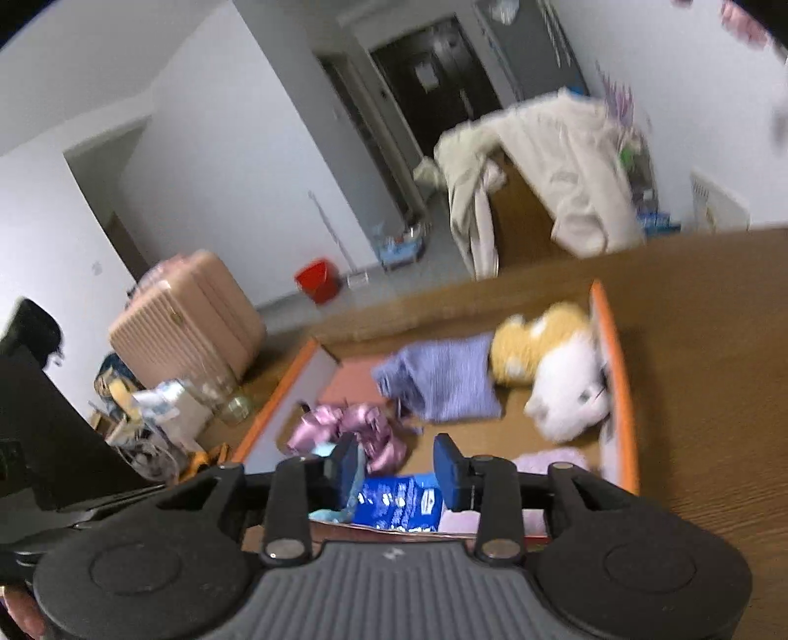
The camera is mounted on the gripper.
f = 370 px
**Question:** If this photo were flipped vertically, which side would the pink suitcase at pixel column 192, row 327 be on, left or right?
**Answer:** left

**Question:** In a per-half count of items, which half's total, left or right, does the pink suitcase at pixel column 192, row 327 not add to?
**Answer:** right

